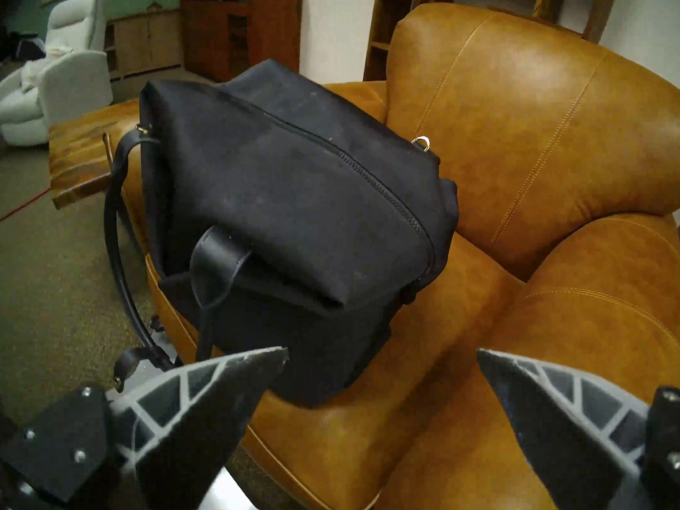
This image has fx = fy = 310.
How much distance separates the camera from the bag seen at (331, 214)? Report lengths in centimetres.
24.5
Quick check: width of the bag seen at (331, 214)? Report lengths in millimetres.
331
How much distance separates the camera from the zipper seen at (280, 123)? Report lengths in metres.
0.314
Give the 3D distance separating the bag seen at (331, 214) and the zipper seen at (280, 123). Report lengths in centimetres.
14.6
